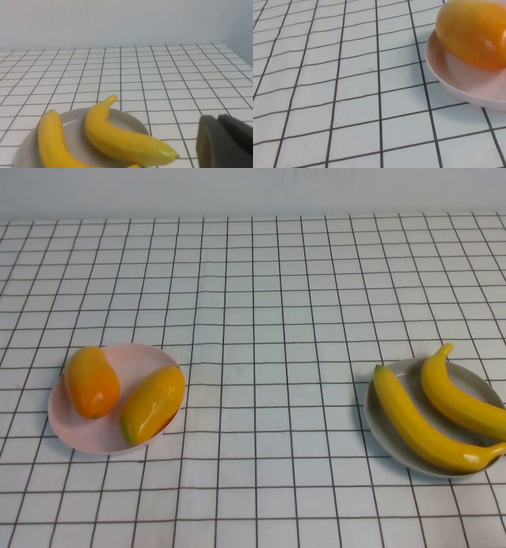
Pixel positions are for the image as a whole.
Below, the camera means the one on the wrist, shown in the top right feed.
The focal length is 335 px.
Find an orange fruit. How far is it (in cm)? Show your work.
Position in the image: (480, 32)
Edge pixels: (472, 66), (488, 0)
Size in the image = sqrt((488 - 472)**2 + (66 - 0)**2) = 68 px
True size ~ 6.3 cm
Distance from the camera = focal length * true size / size in the image = 335 * 6.3 / 68 = 31.0 cm
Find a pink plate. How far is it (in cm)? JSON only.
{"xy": [503, 91], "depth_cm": 30.7}
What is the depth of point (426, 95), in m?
0.32
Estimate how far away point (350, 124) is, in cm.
31.5
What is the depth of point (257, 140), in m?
0.32
